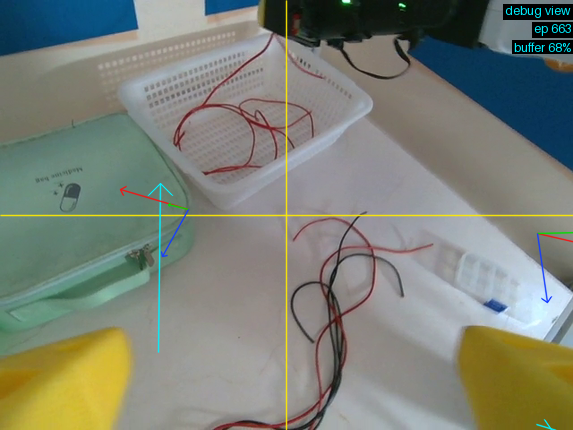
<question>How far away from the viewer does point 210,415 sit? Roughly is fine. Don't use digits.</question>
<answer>three hundred ninety millimetres</answer>
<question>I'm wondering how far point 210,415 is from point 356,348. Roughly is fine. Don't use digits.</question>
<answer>one hundred ninety-six millimetres</answer>
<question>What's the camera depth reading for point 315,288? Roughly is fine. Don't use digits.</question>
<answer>five hundred millimetres</answer>
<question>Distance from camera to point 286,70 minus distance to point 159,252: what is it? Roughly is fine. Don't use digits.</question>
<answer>two hundred fifty-eight millimetres</answer>
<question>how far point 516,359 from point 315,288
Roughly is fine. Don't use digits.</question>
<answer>four hundred thirty-five millimetres</answer>
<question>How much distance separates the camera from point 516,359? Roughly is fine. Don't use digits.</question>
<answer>seventy-two millimetres</answer>
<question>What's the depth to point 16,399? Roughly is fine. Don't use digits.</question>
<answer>sixty millimetres</answer>
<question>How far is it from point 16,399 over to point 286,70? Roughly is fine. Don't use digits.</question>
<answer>seven hundred nine millimetres</answer>
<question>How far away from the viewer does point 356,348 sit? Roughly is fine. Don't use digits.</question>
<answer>four hundred sixty millimetres</answer>
